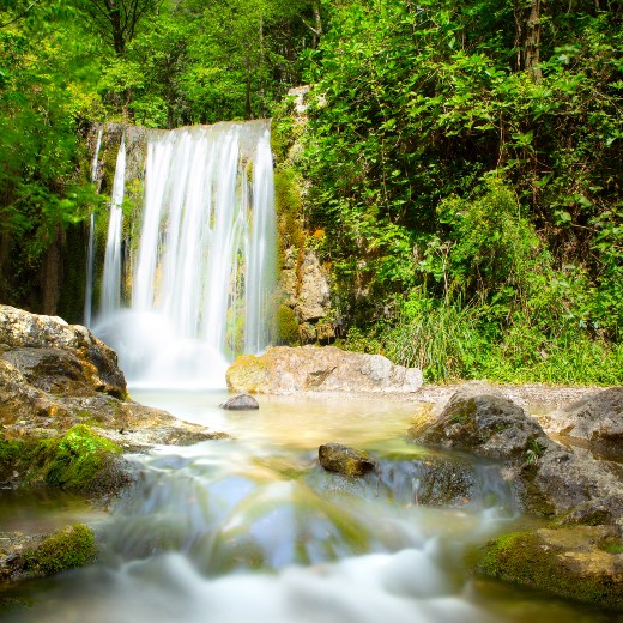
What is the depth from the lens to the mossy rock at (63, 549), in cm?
285.9
